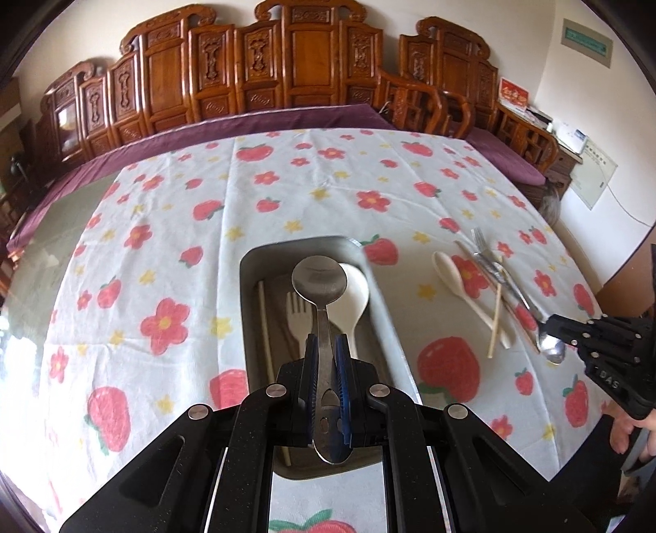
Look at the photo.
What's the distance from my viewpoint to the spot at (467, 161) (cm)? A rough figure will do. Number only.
54
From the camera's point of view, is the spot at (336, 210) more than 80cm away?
Nope
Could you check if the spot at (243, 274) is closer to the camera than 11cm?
Nope
